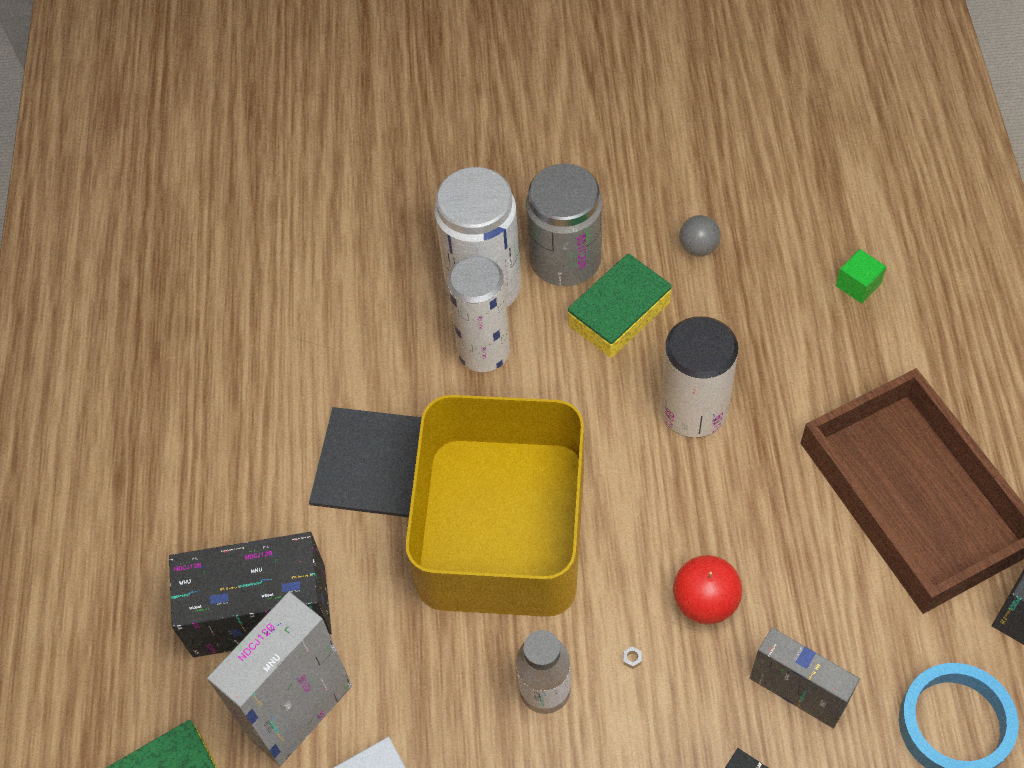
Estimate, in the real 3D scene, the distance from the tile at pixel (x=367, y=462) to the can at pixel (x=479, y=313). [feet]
0.6 feet

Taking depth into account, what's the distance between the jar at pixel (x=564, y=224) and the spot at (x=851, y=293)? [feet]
1.0 feet

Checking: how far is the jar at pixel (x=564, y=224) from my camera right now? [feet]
4.6 feet

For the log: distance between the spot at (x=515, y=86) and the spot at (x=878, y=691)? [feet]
2.6 feet

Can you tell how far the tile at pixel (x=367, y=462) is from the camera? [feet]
4.6 feet

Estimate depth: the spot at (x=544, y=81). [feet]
5.4 feet

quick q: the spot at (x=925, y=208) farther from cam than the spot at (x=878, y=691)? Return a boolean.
true

